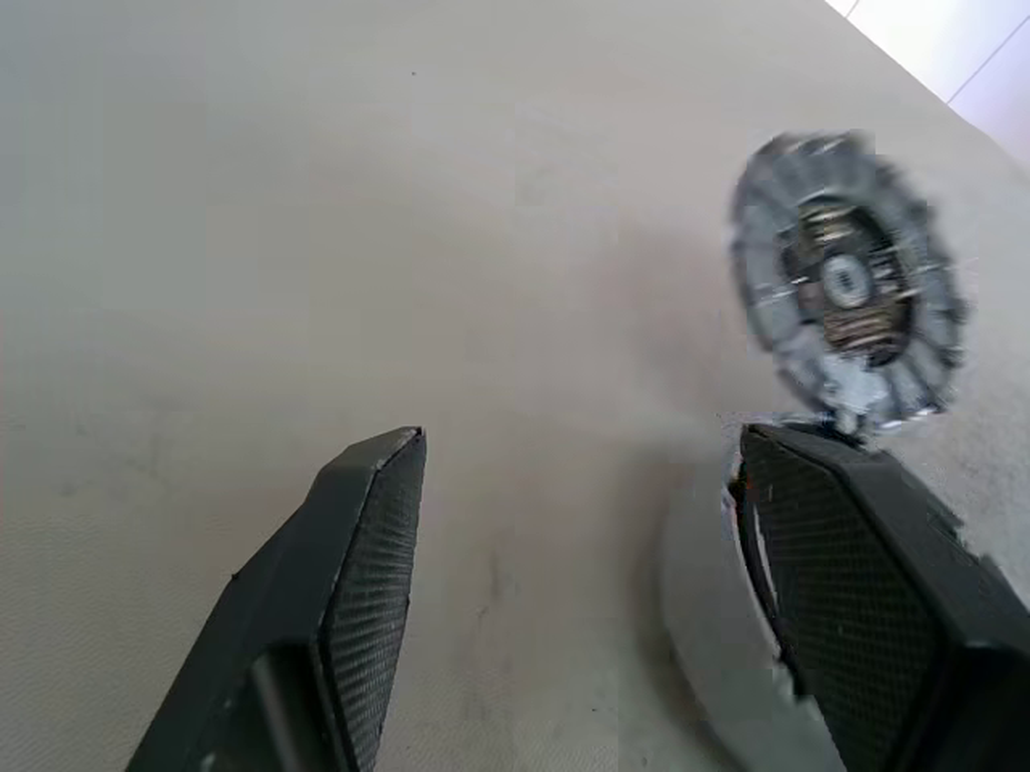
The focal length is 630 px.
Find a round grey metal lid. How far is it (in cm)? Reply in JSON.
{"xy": [842, 266], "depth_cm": 17.4}
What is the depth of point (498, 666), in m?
0.130
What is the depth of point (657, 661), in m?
0.144
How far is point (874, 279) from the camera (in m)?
0.177
